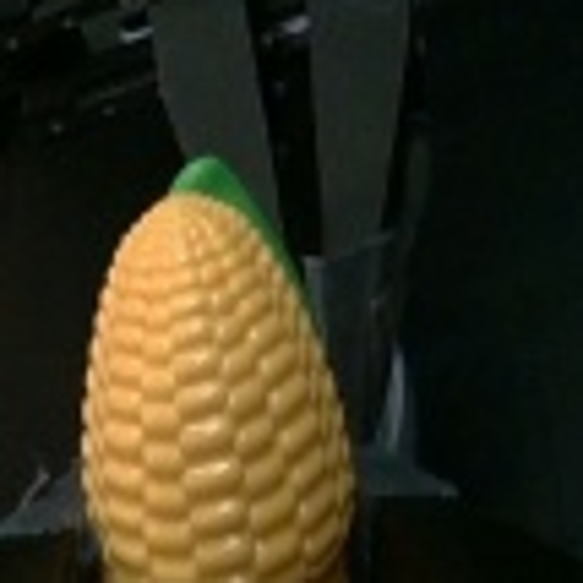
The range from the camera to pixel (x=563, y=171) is 16 inches.
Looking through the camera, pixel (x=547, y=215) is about 16 inches away.
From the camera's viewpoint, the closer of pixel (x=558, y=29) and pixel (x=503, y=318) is pixel (x=503, y=318).
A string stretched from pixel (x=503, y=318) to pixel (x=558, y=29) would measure 5 inches.
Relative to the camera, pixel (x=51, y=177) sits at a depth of 24 inches.
